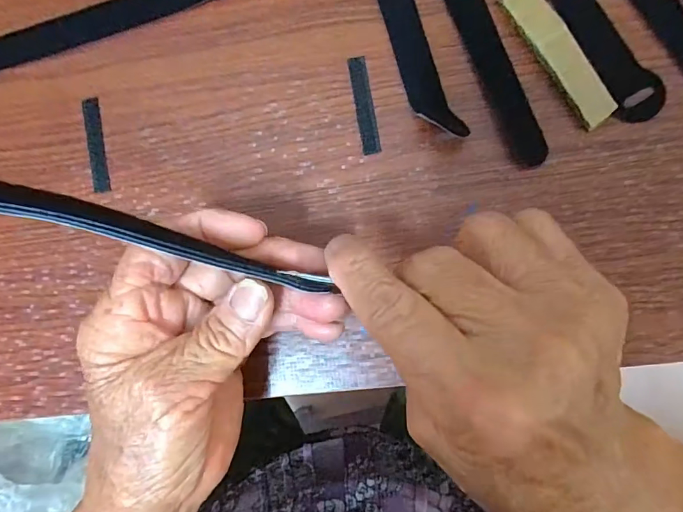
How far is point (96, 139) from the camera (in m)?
0.246
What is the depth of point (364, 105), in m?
0.236
